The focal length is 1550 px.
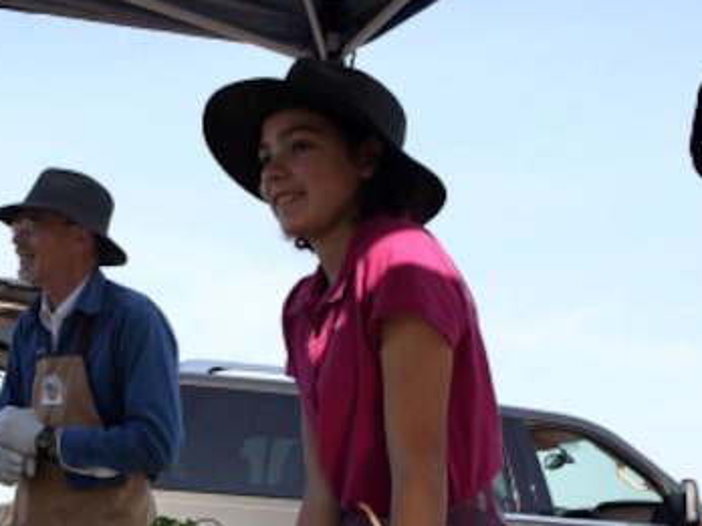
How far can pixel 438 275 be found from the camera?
9.06 ft

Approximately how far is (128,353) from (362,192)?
5.48 ft

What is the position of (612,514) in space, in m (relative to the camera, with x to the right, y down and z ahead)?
(1.44, 1.40, 8.75)

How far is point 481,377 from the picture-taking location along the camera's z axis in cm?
292

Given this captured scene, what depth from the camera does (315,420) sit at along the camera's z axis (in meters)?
2.97

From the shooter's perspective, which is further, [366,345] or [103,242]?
[103,242]

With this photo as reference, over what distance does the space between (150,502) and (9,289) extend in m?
4.39

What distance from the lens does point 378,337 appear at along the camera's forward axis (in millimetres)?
2789

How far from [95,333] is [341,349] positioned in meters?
1.92

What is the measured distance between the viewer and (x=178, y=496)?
758 cm

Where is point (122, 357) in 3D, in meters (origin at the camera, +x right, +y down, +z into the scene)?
(-0.67, 0.28, 4.54)

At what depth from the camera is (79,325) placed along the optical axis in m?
4.66

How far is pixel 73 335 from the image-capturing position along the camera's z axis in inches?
183

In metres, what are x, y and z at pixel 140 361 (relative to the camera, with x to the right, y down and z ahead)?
(-0.61, 0.29, 4.50)

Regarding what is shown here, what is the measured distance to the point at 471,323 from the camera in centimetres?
289

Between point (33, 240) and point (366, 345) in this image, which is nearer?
point (366, 345)

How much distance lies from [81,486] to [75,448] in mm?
212

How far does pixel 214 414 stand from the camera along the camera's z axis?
25.6ft

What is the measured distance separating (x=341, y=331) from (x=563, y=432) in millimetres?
6267

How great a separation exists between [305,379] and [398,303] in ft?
1.34
